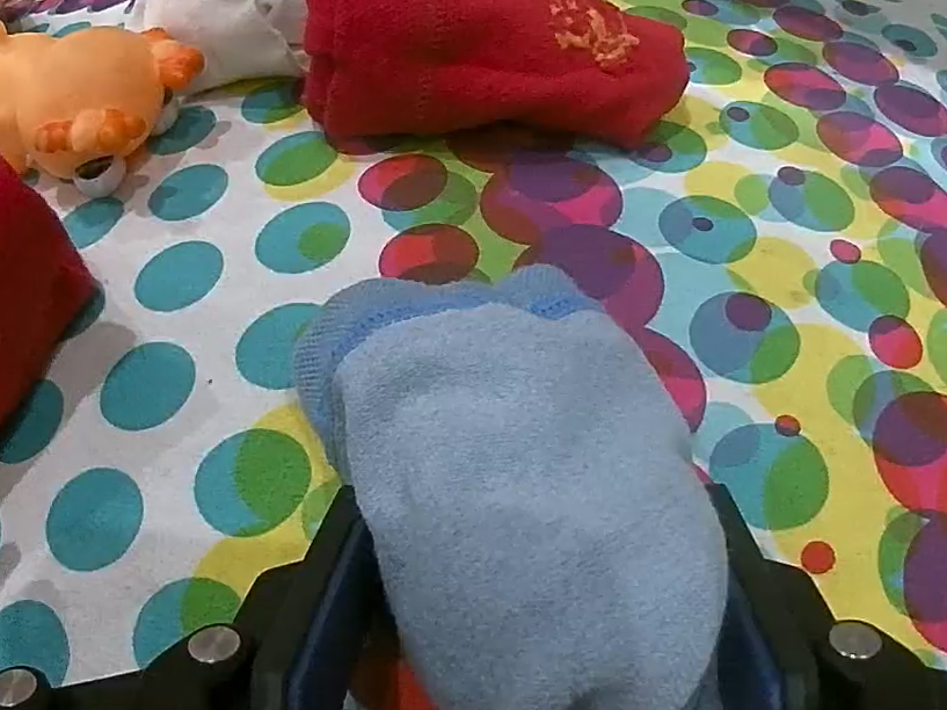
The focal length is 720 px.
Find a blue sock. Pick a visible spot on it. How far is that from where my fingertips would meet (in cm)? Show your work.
Where the fingertips would meet: pixel (536, 522), depth ≈ 12.9 cm
Blue sock: pixel (522, 501), depth ≈ 9.0 cm
Forward = object depth - fingertip depth = 9.0 - 12.9 = -3.9 cm
Right of the fingertips ≈ -0.2 cm
Down from the fingertips ≈ -1.4 cm
Distance = √(forward² + right² + down²) = √((-3.9)² + (-0.2)² + (-1.4)²) = 4.1 cm
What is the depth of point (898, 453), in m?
0.13
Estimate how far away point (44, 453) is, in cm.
13.3
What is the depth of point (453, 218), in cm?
17.5
